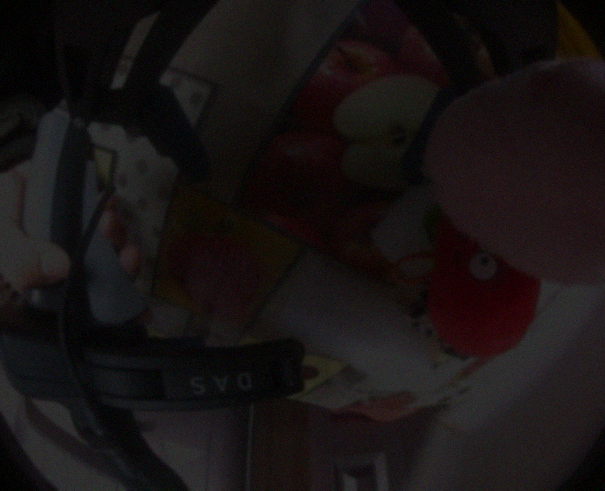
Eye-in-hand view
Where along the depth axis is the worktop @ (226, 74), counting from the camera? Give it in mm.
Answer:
83 millimeters from the camera.
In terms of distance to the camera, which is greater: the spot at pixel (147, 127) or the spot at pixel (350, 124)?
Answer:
Farther: the spot at pixel (350, 124)
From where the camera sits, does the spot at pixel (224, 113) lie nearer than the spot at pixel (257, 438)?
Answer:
yes
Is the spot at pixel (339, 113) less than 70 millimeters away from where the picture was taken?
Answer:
no
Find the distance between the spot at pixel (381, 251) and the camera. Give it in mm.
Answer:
Approximately 116 millimeters.
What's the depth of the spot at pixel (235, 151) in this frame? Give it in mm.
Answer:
Close to 106 millimeters.
